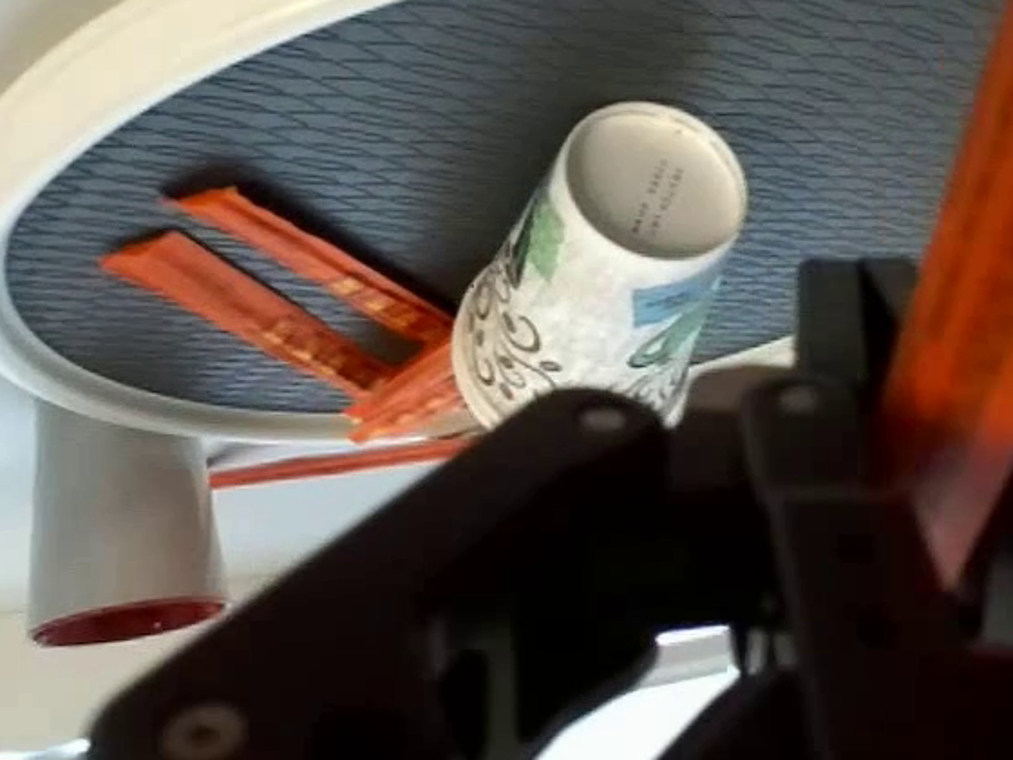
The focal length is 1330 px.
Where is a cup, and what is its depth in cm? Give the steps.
Pixel: (585, 306)
Edge pixels: (505, 242), (705, 311)
Size in the image = √((705 − 505)² + (311 − 242)²) = 212 px
Physical size ≈ 6.9 cm
Depth = focal length × physical size ÷ size in the image = 1330 × 6.9 ÷ 212 = 43.3 cm
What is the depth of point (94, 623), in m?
0.599
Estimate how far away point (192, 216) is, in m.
0.428
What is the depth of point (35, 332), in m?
0.488
